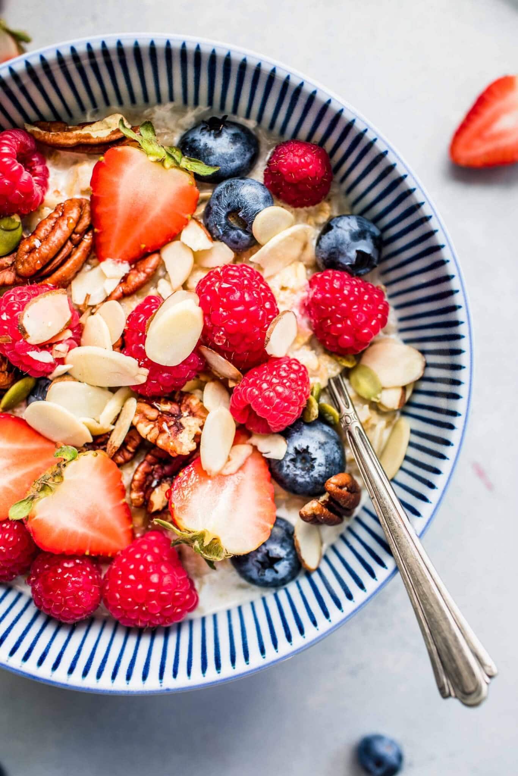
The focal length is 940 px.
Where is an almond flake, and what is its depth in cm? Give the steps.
Location: (105, 367)
Endpoints: (68, 359), (147, 376)
Apparent span = √((147 - 68)² + (376 - 359)²) = 81 px
Real span ≈ 2.3 cm
Distance from the camera = focal length · real span / apparent span = 940 · 2.3 / 81 = 26.7 cm
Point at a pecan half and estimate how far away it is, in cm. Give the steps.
Location: (57, 244)
Endpoints: (25, 278), (89, 202)
Apparent span = √((89 - 25)² + (278 - 202)²) = 99 px
Real span ≈ 2.9 cm
Distance from the camera = focal length · real span / apparent span = 940 · 2.9 / 99 = 27.5 cm
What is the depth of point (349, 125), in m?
0.266
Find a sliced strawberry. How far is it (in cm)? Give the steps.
Location: (79, 507)
Endpoints: (9, 516), (124, 500)
Apparent span = √((124 - 9)² + (516 - 500)²) = 116 px
Real span ≈ 3.3 cm
Distance from the camera = focal length · real span / apparent span = 940 · 3.3 / 116 = 26.7 cm
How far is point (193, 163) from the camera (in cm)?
26.9
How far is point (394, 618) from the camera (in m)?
0.310
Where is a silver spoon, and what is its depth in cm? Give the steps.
Location: (419, 575)
Endpoints: (331, 379), (477, 703)
Apparent span = √((477 - 331)² + (703 - 379)²) = 355 px
Real span ≈ 9.4 cm
Distance from the camera = focal length · real span / apparent span = 940 · 9.4 / 355 = 24.9 cm
